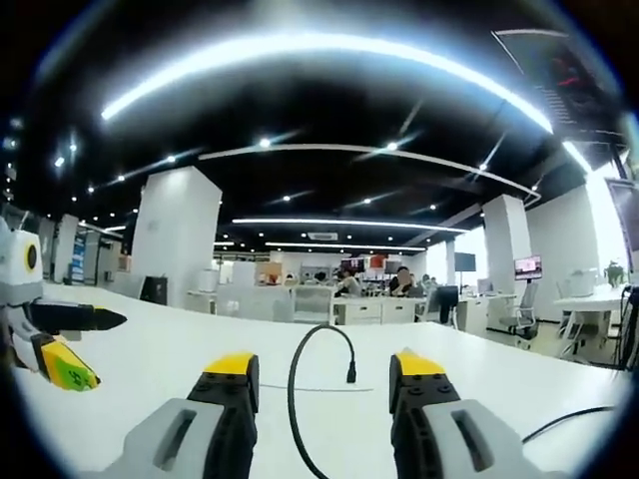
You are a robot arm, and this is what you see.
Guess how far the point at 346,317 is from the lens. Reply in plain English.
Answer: From the lens, the point at 346,317 is about 2.19 meters away.
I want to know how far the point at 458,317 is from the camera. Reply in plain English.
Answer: The estimated depth of the point at 458,317 from the camera is 2.30 meters.
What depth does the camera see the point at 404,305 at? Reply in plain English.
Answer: From where the picture was taken, the point at 404,305 is about 2.23 meters away.
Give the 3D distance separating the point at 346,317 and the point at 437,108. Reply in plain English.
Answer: The real-world distance between the point at 346,317 and the point at 437,108 is approximately 2.72 meters.
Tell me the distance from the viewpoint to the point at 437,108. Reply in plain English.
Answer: In this image, the depth of the point at 437,108 is roughly 1.81 meters.
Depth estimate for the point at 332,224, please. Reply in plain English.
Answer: The camera sees the point at 332,224 at a depth of 4.96 meters.
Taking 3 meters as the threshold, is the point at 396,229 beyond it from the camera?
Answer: Yep
